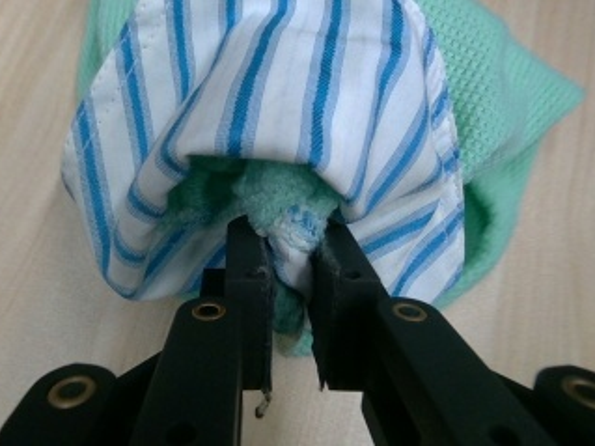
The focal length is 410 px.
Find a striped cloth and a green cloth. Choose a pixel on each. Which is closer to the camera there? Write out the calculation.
Striped cloth: at (278, 79), depth ≈ 7.8 cm
Green cloth: at (513, 96), depth ≈ 10.9 cm
Comparison: 7.8 < 10.9
Answer: striped cloth
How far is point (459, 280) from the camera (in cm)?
13.5
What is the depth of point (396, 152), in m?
0.084
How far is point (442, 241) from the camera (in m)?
0.099
